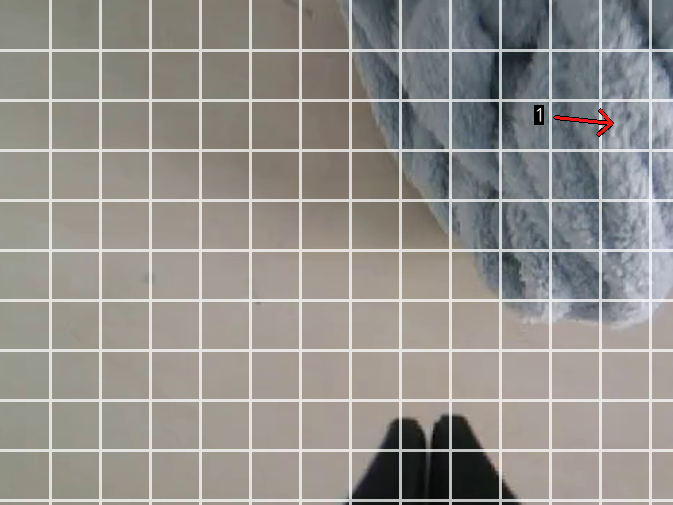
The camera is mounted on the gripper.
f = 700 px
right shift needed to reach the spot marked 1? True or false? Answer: true
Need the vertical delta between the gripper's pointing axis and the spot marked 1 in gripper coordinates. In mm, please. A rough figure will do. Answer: up 51 mm
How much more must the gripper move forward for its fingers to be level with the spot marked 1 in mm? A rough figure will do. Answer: 46 mm
